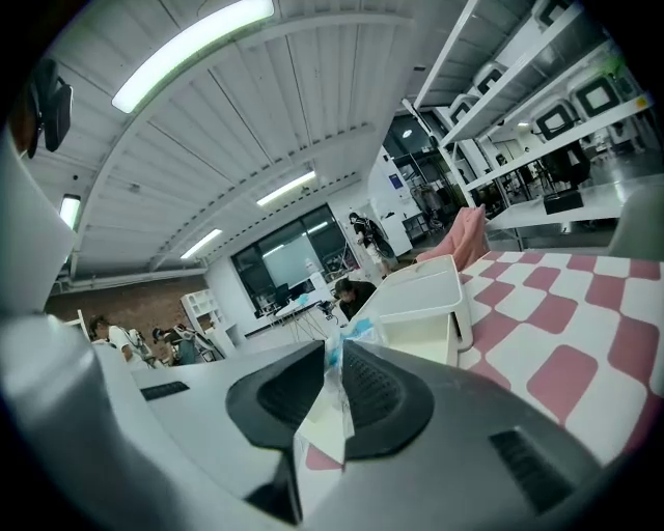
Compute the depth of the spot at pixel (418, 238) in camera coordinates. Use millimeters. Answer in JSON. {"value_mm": 4295}
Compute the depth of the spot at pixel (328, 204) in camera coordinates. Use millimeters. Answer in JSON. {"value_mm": 4528}
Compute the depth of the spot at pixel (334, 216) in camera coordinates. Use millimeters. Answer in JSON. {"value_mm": 4486}
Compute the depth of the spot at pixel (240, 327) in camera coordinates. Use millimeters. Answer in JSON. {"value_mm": 4386}
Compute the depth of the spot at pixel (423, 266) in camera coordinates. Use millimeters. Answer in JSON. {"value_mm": 405}
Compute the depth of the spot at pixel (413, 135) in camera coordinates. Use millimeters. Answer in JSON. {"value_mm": 4495}
